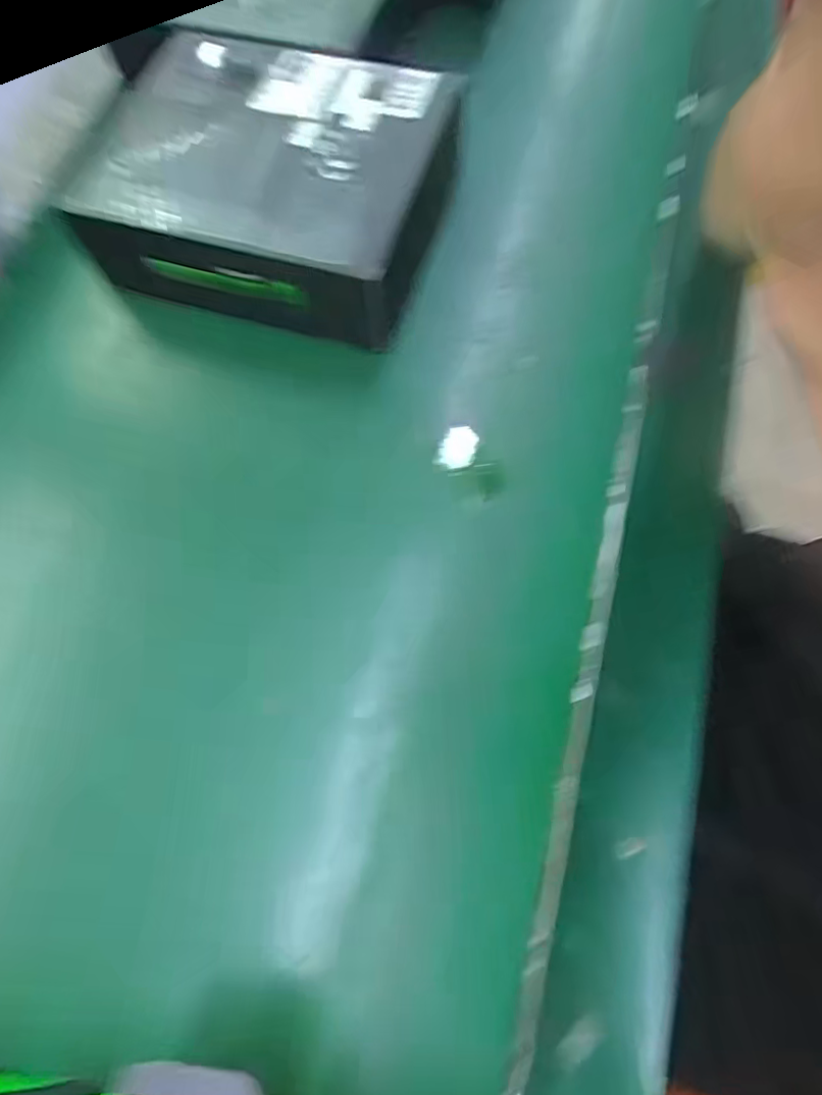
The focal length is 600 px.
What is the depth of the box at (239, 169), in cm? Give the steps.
Endpoints: (101, 137), (441, 218)
Physical span ≈ 20.3 cm
Span in pixels = sqrt((441 - 101)^2 + (218 - 137)^2) = 350 px
Distance from the camera = focal length * physical span / span in pixels = 600 * 20.3 / 350 = 34.8 cm
